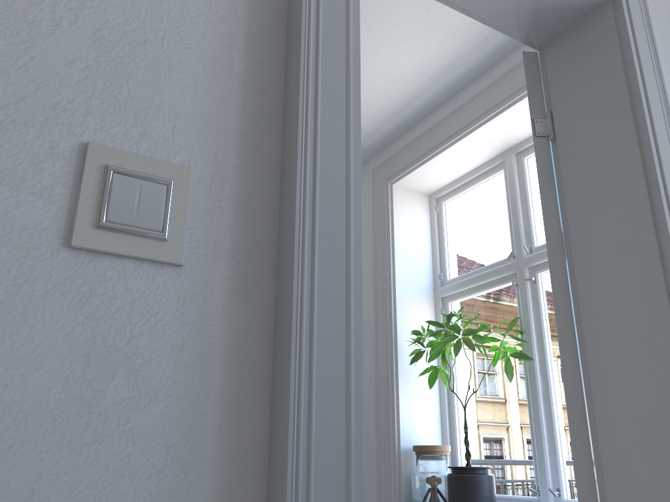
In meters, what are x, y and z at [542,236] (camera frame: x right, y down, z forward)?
(1.07, -0.10, 2.98)

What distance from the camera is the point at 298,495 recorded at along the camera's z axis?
623 mm

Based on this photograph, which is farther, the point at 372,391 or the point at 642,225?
the point at 372,391

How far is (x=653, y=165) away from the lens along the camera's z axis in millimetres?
1243

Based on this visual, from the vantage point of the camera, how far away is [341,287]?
0.73m

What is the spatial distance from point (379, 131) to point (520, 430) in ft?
6.22

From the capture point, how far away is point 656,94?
1.33m

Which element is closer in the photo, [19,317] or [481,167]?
[19,317]

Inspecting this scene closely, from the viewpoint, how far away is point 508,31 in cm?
153

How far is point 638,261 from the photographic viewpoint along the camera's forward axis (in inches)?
48.2

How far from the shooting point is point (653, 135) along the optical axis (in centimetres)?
127

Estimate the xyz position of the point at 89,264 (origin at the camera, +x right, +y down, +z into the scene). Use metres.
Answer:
(-0.27, 0.01, 0.63)

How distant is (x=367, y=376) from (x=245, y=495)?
2895mm

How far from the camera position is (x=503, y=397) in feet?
9.88

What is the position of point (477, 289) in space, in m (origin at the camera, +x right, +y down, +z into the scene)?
(0.81, 0.19, 3.29)

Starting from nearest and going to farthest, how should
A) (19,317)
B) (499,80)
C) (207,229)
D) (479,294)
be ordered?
(19,317) → (207,229) → (499,80) → (479,294)

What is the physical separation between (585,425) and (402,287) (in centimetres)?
219

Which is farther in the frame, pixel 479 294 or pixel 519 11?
pixel 479 294

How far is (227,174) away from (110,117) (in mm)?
153

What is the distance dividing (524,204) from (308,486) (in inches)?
107

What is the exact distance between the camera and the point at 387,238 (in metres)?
3.55

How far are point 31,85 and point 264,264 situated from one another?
0.33m

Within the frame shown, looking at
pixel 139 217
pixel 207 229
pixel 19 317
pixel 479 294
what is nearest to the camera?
pixel 19 317
